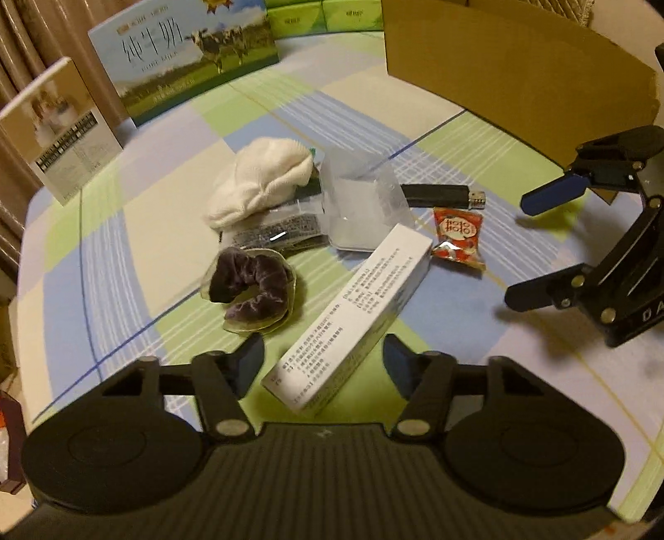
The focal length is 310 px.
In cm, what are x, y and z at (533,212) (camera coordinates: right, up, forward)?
(16.0, 4.0, 19.7)

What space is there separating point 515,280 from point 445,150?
154 millimetres

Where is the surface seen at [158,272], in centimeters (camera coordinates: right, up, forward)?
(-14.8, -0.7, 25.1)

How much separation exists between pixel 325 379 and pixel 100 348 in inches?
8.35

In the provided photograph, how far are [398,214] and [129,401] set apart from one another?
22.7cm

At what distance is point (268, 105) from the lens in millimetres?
373

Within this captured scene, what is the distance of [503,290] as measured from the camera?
19.6 centimetres

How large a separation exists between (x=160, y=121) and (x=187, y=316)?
1.213 ft

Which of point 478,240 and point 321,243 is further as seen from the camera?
point 321,243

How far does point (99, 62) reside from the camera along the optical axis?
31.0cm

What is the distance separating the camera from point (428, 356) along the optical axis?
9.9 centimetres

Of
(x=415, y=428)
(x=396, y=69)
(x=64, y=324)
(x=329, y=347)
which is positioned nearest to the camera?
(x=415, y=428)

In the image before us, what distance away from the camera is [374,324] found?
0.546 feet

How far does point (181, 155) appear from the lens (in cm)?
34.4

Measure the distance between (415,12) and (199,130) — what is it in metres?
0.317

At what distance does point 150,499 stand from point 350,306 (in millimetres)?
141

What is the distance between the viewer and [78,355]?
21.5 cm

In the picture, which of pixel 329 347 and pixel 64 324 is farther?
pixel 64 324

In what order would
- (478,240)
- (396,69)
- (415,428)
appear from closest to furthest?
(415,428)
(478,240)
(396,69)

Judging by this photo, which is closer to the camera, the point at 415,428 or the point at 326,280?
the point at 415,428

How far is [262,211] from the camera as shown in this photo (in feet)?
0.772

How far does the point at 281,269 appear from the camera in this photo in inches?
7.89

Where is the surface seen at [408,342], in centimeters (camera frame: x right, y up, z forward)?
(5.4, -4.9, 19.0)
